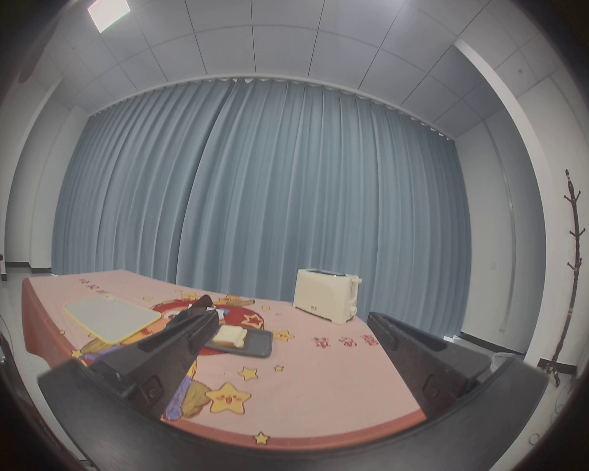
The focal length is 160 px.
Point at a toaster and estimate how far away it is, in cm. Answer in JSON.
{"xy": [328, 295], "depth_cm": 52.3}
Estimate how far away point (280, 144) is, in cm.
127.7
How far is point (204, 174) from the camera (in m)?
1.159
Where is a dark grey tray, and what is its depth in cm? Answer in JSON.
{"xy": [258, 341], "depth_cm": 32.9}
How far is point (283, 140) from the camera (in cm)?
128.4
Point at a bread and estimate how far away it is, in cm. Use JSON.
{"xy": [230, 336], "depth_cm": 30.1}
